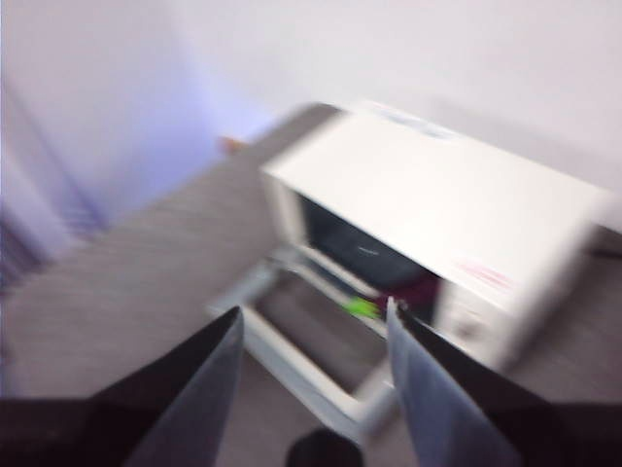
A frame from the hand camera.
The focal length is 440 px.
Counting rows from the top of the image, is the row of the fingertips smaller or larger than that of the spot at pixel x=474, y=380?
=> smaller
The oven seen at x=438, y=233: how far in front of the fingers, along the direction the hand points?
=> approx. 320 millimetres
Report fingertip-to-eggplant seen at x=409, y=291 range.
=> approx. 415 millimetres
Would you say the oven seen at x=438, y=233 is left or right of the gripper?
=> right
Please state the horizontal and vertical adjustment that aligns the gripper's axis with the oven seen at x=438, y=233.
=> right: 129 millimetres and down: 99 millimetres
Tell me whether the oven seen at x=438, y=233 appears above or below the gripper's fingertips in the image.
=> above
